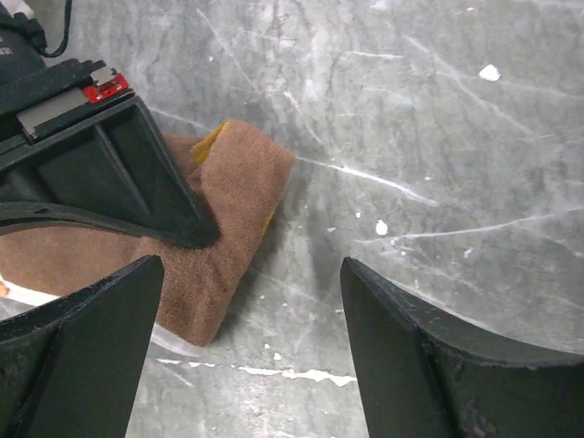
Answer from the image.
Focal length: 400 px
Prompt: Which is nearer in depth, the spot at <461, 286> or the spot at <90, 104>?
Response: spot at <90, 104>

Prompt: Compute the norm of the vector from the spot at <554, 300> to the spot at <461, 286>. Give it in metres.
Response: 0.042

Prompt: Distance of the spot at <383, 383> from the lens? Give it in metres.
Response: 0.101

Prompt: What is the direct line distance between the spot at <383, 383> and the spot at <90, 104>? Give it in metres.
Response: 0.160

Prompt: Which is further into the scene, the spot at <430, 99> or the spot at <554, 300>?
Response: spot at <430, 99>

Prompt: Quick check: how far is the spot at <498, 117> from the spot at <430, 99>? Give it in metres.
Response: 0.038

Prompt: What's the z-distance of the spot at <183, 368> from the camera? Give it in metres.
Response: 0.245

